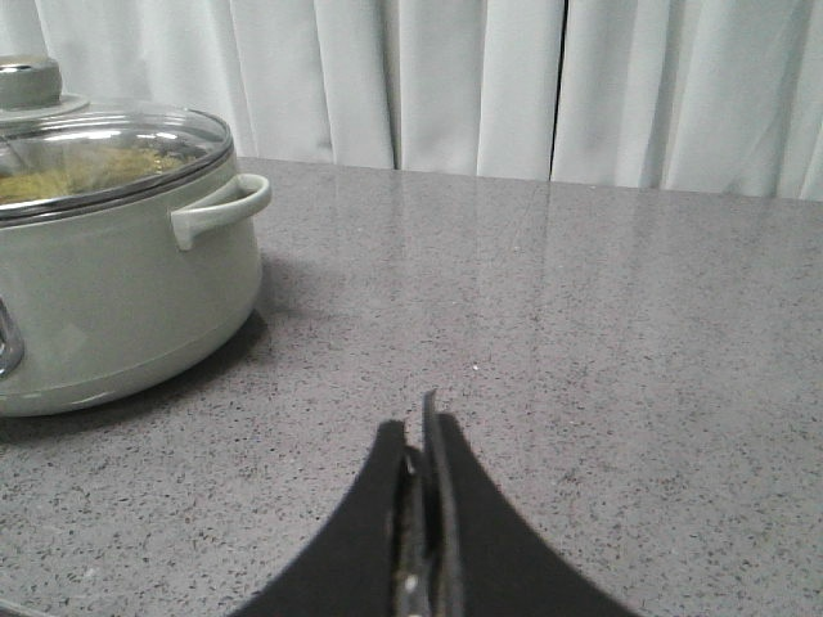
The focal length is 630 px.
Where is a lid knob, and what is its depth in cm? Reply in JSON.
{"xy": [30, 77], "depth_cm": 44.6}
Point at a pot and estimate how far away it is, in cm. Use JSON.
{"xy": [130, 256], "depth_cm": 35.3}
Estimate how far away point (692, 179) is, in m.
0.71
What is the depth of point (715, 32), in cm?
63.4
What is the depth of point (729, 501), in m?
0.33
